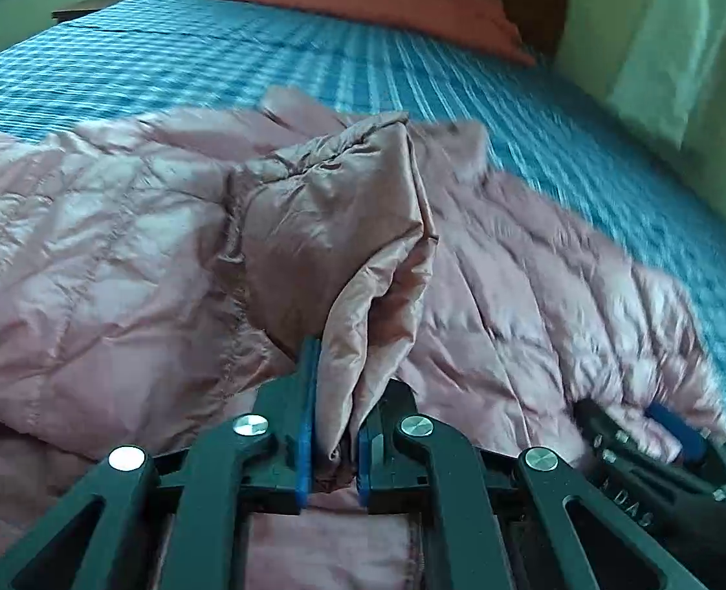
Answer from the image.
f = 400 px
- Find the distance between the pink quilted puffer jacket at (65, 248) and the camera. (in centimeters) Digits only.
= 13.7
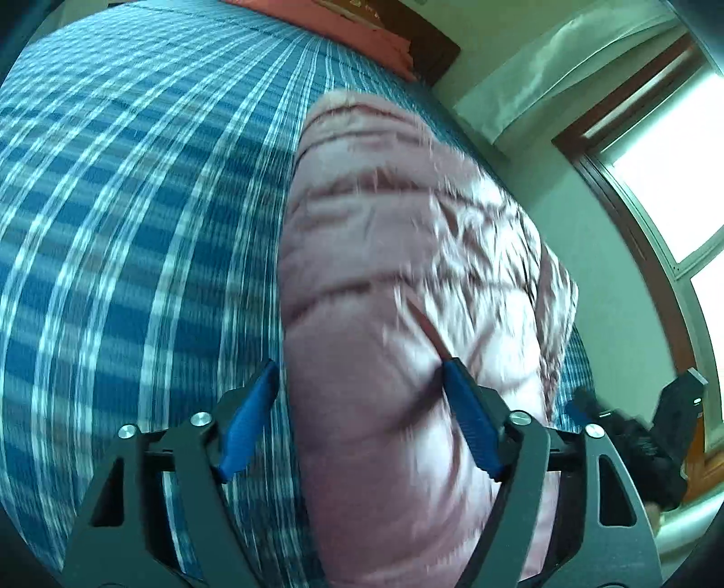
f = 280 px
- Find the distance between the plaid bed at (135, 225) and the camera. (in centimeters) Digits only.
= 12.7
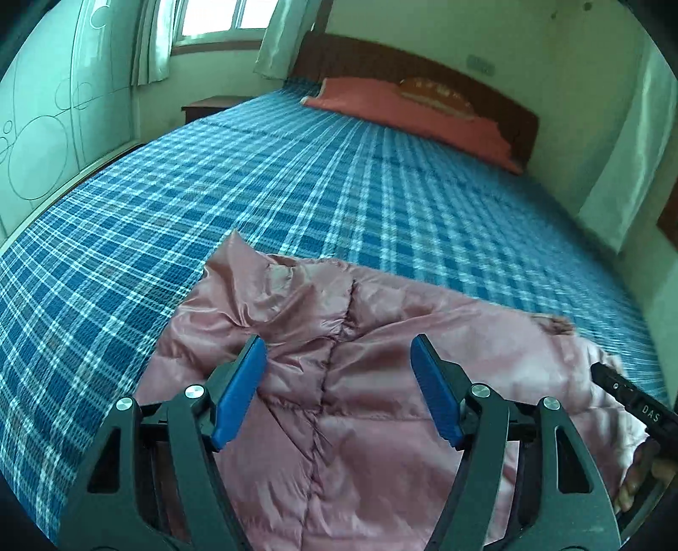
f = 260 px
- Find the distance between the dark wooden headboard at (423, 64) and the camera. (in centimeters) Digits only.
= 103.7
